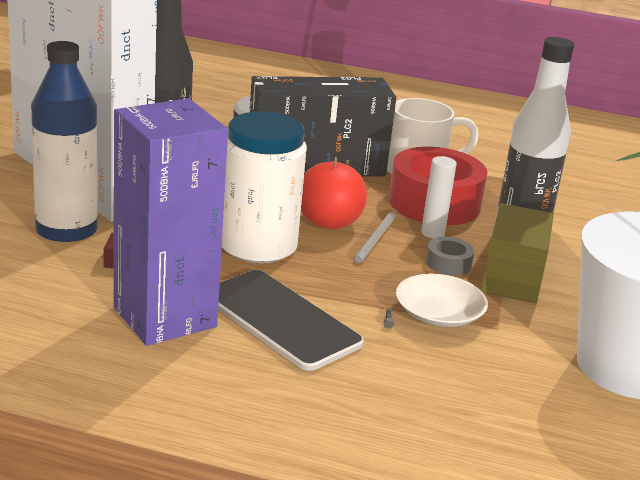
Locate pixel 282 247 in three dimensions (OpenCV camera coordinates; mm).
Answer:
(-38, 8, 1145)

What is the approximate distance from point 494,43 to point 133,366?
86.0 cm

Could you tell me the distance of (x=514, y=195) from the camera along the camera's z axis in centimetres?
119.4

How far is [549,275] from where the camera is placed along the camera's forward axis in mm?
1185

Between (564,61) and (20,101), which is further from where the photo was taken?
(20,101)

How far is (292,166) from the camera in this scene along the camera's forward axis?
1.103m

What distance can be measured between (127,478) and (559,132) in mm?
632

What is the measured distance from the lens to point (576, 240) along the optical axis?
1.261 metres

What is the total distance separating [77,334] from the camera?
39.80 inches

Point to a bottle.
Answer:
[540,135]

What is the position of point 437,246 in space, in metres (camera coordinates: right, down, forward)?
(0.124, 0.007, 1.186)

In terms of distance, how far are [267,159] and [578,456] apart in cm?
40.3

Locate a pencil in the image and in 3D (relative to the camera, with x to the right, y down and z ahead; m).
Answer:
(375, 237), at (0.059, -0.003, 1.202)

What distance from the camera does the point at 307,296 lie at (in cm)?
110.4

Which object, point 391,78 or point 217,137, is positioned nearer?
point 217,137

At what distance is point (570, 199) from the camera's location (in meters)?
1.353

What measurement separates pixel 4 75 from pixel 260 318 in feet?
2.243

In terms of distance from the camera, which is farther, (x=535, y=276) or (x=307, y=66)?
(x=307, y=66)

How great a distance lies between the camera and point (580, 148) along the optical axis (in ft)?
4.900
